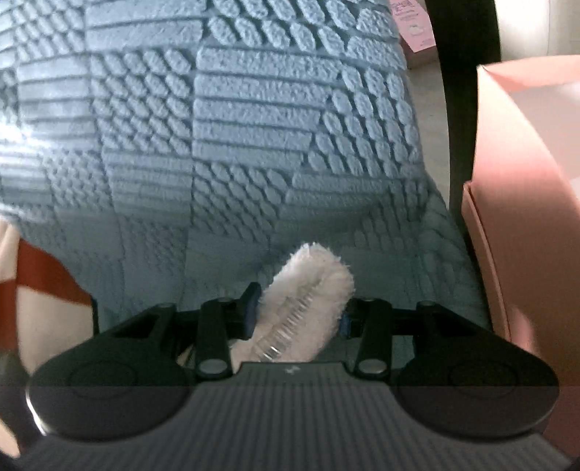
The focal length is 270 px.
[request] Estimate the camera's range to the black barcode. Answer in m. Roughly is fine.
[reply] I can't tell, because I don't see any black barcode.
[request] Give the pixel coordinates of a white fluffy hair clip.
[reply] (308, 308)
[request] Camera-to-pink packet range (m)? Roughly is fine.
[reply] About 0.63 m
